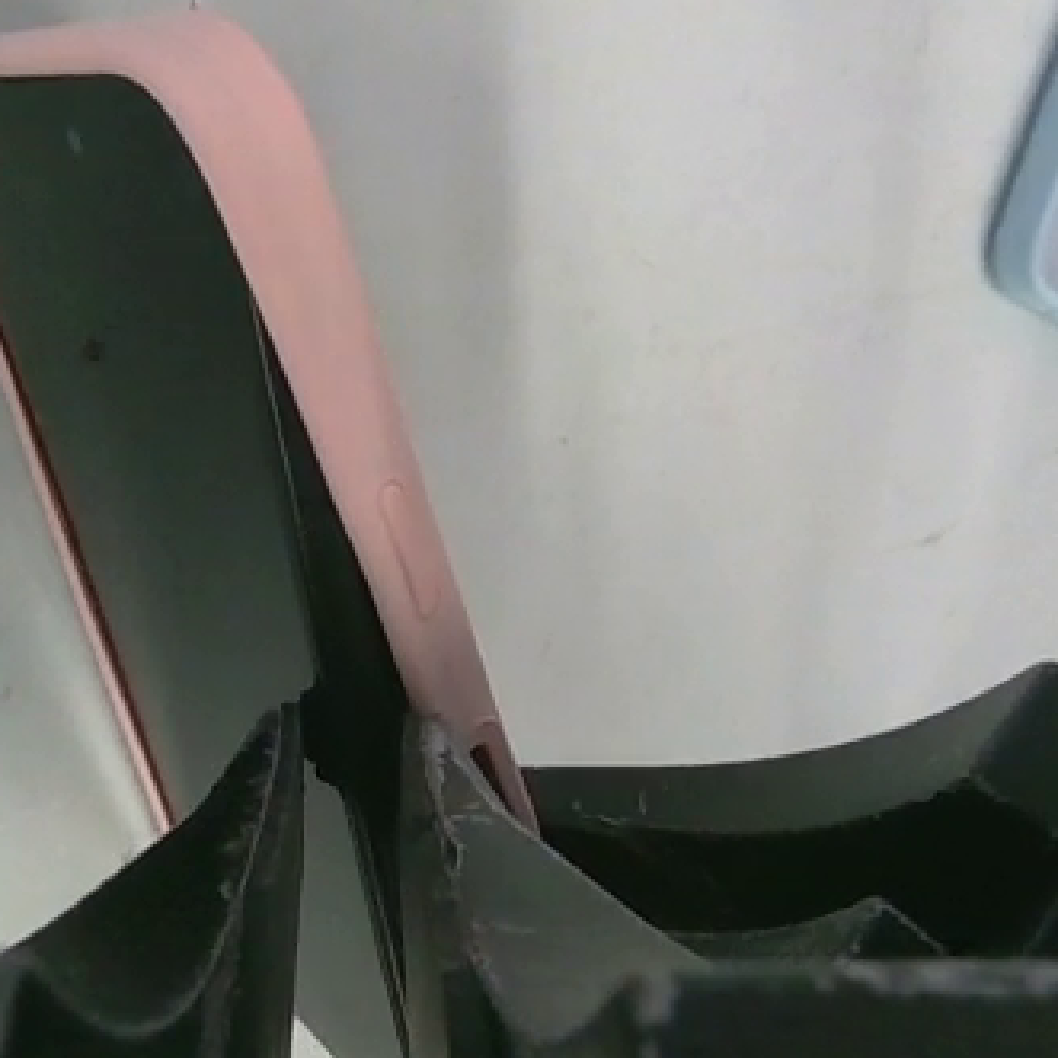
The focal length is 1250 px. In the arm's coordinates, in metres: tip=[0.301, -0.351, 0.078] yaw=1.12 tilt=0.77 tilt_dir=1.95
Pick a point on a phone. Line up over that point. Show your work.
Phone: at (132, 171)
Where the gripper would land: (285, 697)
Offset right in the picture ≈ -0.017 m
Offset up in the picture ≈ 0.065 m
Picture right, in the arm's axes = (cos(yaw), sin(yaw)) = (cos(1.12), sin(1.12)) = (0.436, 0.900)
Picture up, in the arm's axes = (-sin(yaw), cos(yaw)) = (-0.900, 0.436)
Move = offset right · picture right + offset up · picture up = -0.017 · (0.436, 0.900) + 0.065 · (-0.900, 0.436) = (-0.066, 0.013) m
Target = tip + move = (0.301, -0.351) + (-0.066, 0.013) = (0.235, -0.338) m
Length of the move = √((-0.066)² + 0.013²) = 0.067 m
Lined up before moving (within 0.02 m)? 0.067 ≥ 0.02, so no
